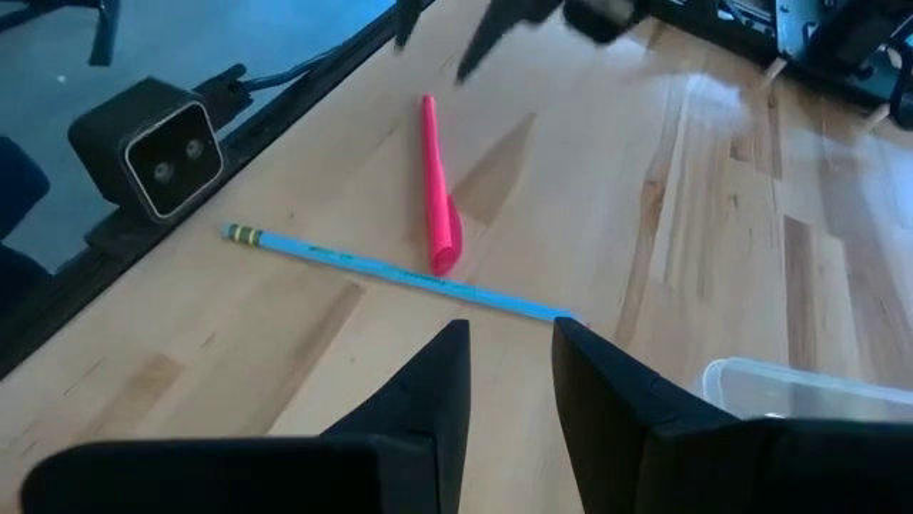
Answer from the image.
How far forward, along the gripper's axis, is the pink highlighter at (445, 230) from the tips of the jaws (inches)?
5.4
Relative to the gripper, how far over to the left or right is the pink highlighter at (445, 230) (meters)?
left: 0.021
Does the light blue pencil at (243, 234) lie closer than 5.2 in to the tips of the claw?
no
